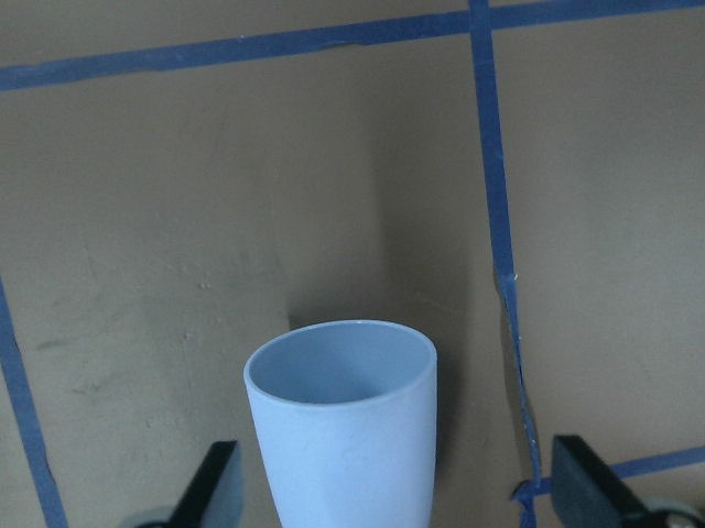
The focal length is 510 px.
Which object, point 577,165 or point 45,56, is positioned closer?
point 45,56

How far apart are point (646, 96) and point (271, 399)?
0.221 meters

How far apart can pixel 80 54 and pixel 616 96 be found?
243 mm

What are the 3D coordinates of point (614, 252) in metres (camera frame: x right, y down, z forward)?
(0.130, -0.007, 0.256)

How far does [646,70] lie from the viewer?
241 millimetres

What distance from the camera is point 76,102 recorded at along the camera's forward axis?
0.724 ft

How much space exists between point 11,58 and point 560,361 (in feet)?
0.952

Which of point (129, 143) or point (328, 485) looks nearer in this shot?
point (328, 485)

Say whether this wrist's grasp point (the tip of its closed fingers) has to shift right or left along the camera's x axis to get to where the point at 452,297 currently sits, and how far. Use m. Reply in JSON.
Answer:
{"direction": "right", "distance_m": 0.036}

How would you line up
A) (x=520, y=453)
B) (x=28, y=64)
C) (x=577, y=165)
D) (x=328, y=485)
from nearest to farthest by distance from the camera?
1. (x=328, y=485)
2. (x=28, y=64)
3. (x=577, y=165)
4. (x=520, y=453)

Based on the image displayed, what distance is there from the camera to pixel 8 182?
224 millimetres

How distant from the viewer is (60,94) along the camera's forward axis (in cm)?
22.0

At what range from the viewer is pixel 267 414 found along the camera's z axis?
19.0cm

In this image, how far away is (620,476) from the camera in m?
0.278

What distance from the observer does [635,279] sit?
25.9cm

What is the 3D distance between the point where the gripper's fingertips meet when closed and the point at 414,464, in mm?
40

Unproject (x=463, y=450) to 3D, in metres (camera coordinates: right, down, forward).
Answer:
(0.057, 0.096, 0.266)

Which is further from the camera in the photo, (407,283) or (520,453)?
(520,453)

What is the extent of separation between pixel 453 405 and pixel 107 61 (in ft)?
0.747

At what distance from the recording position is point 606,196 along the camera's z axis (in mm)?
250

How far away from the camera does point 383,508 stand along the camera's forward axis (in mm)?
192

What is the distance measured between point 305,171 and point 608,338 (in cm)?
17.6

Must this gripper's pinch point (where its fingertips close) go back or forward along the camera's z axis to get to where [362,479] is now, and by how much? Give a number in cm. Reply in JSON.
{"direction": "forward", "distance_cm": 2.5}

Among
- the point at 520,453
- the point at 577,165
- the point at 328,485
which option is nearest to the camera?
the point at 328,485

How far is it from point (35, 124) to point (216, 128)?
0.077 meters

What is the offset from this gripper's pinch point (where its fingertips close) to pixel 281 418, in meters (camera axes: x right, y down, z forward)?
(-0.038, -0.003, 0.024)

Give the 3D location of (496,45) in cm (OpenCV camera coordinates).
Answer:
(6.5, -10.1, 23.3)
